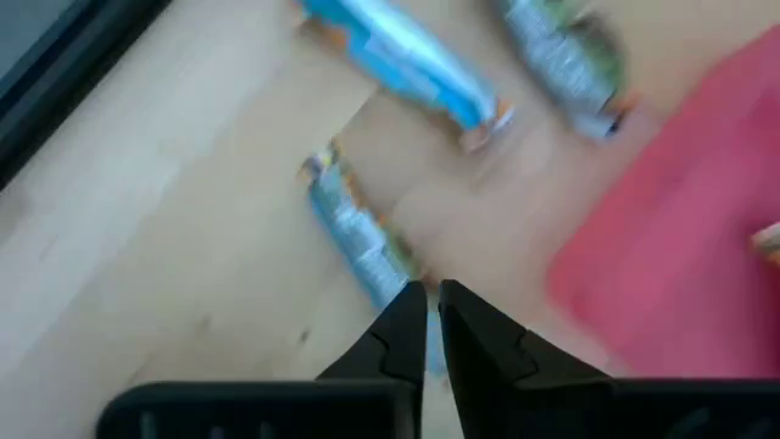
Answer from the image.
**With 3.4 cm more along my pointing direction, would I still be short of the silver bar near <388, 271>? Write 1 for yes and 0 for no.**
1

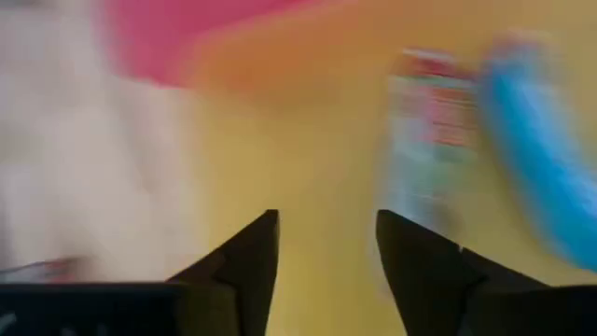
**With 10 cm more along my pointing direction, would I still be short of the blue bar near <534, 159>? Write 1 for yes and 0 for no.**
0

